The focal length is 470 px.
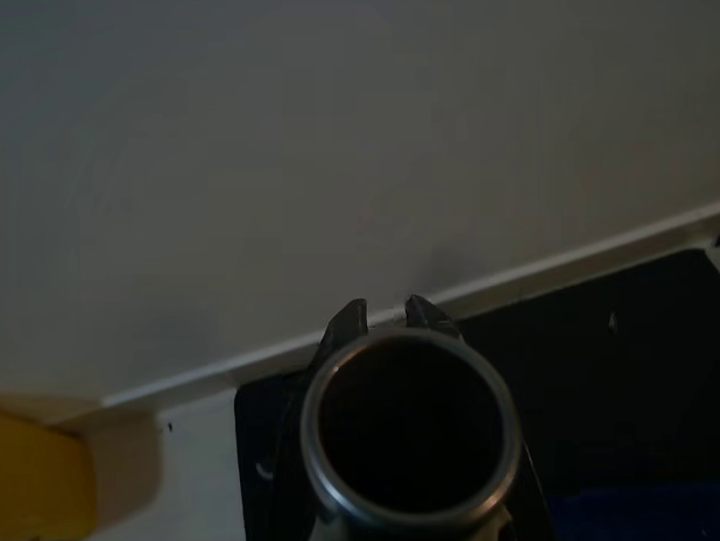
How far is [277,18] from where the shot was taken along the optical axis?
1.023 ft

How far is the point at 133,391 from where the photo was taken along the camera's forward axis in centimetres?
76.1

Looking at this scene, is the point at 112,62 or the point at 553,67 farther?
the point at 553,67

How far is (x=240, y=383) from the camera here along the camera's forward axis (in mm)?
778

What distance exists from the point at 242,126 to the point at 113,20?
4.42 inches

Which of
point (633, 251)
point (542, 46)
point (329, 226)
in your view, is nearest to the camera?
point (542, 46)

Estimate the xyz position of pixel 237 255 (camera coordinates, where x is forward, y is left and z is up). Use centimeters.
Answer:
(50.7, 13.4, 1.6)

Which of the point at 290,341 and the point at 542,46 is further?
the point at 290,341

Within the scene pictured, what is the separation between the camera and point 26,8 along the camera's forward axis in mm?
276

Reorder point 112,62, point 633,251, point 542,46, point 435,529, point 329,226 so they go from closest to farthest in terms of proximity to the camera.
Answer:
1. point 435,529
2. point 112,62
3. point 542,46
4. point 329,226
5. point 633,251

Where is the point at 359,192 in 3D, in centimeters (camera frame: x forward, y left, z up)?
(47.0, 0.1, 7.7)

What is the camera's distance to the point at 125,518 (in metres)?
0.760

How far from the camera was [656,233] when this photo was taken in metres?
0.698

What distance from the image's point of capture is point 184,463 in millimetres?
768

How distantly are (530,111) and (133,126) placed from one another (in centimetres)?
34.2

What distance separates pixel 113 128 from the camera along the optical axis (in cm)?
35.1

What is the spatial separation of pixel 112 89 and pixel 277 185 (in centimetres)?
15.6

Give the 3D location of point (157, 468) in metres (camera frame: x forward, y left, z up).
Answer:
(0.776, 0.340, -0.332)

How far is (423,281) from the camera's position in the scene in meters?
0.658

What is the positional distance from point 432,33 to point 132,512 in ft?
2.719

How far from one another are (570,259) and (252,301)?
18.27 inches

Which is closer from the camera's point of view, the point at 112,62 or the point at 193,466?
the point at 112,62

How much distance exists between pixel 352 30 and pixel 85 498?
0.834 metres
